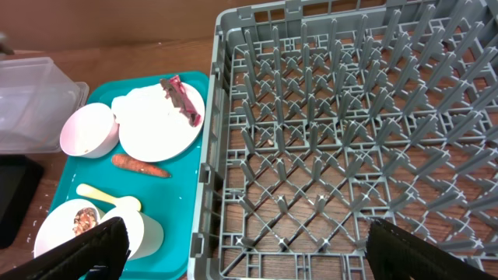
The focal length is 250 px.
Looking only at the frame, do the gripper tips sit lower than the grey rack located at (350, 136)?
Yes.
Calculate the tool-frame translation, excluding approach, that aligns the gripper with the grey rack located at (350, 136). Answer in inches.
Right by 6.1 inches, down by 3.3 inches.
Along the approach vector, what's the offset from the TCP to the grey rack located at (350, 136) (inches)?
11.0 inches.
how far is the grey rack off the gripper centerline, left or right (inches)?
Right by 6.1 inches.
